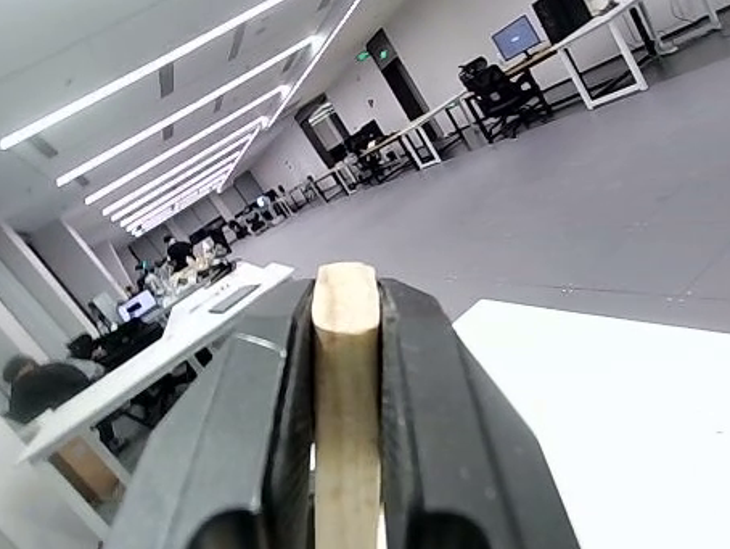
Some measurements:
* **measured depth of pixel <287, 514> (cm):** 6.4
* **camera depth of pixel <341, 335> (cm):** 8.3
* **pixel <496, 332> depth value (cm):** 73.2
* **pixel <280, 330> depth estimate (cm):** 7.8
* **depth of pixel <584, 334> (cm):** 61.4
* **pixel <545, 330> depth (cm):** 66.5
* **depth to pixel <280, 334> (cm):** 7.8
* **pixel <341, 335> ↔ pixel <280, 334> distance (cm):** 1.1
